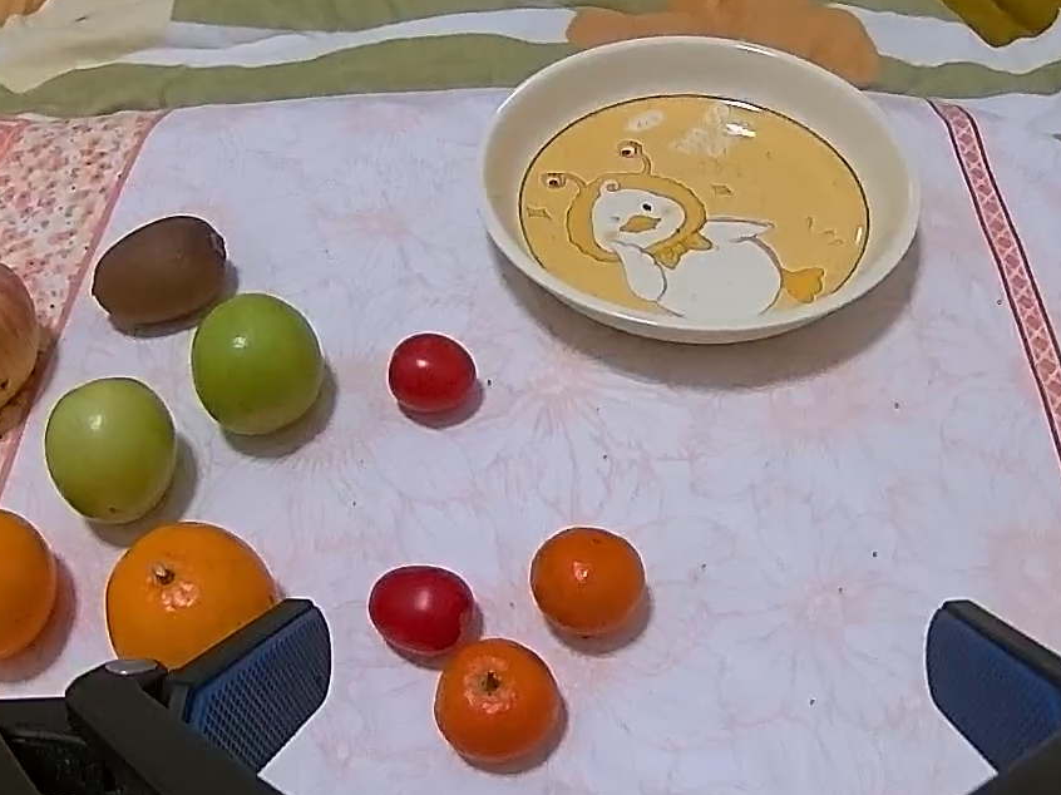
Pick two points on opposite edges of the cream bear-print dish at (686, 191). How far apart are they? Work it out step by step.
True span ≈ 19.3 cm
Edges: (484, 189), (916, 189)
Span in pixels = 916 − 484 = 432 px
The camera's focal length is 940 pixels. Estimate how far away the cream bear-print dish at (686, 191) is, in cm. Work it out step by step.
Distance = focal length × true span / span in pixels = 940 × 19.3 / 432 = 42.0 cm
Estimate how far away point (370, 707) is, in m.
0.30
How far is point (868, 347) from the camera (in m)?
0.39
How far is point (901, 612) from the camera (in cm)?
31.8
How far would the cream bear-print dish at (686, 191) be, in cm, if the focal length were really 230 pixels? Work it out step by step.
Distance = focal length × true span / span in pixels = 230 × 19.3 / 432 = 10.3 cm
